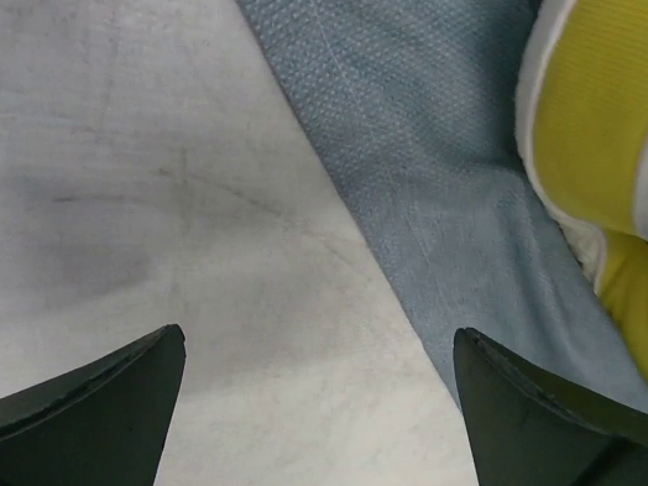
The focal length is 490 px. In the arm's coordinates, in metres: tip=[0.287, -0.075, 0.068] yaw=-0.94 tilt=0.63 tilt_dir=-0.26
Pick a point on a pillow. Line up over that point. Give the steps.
Pillow: at (618, 89)
Where the gripper would land: (256, 262)
Offset right in the picture ≈ 0.097 m
Offset up in the picture ≈ 0.067 m
Picture right, in the arm's axes = (cos(yaw), sin(yaw)) = (cos(-0.94), sin(-0.94)) = (0.590, -0.808)
Picture up, in the arm's axes = (-sin(yaw), cos(yaw)) = (0.808, 0.590)
Move = offset right × picture right + offset up × picture up = 0.097 × (0.590, -0.808) + 0.067 × (0.808, 0.590) = (0.111, -0.039) m
New position = tip + move = (0.287, -0.075) + (0.111, -0.039) = (0.398, -0.114) m
Distance to move = √(0.111² + (-0.039)²) = 0.118 m
Lined up already (within 0.02 m)? 0.118 ≥ 0.02, so no
